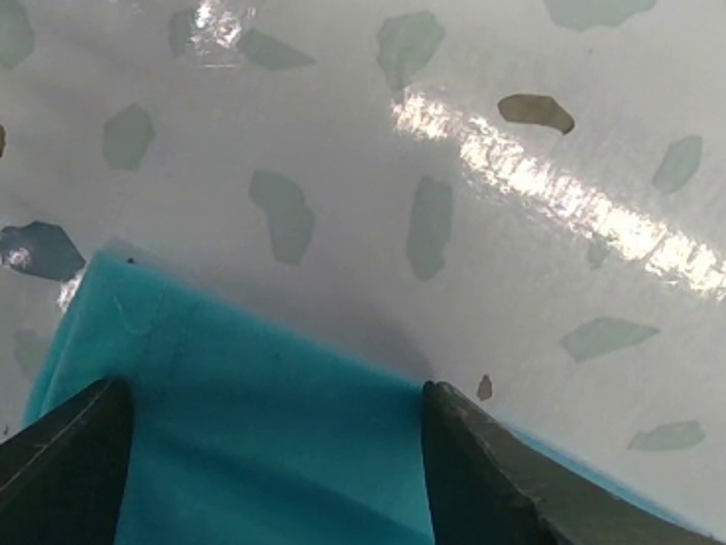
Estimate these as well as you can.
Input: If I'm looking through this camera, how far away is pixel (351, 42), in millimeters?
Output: about 135 mm
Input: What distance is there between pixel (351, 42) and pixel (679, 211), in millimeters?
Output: about 69 mm
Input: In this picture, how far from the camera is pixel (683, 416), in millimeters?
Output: about 157 mm
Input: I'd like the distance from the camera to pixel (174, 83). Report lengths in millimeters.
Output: about 135 mm
